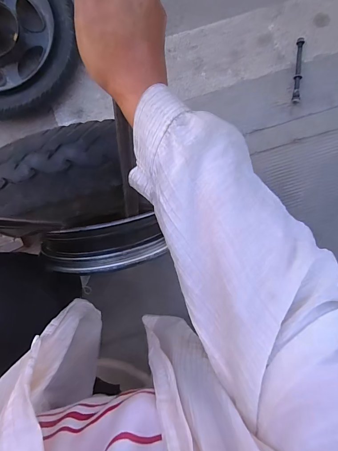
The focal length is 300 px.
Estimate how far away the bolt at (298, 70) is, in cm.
68.7
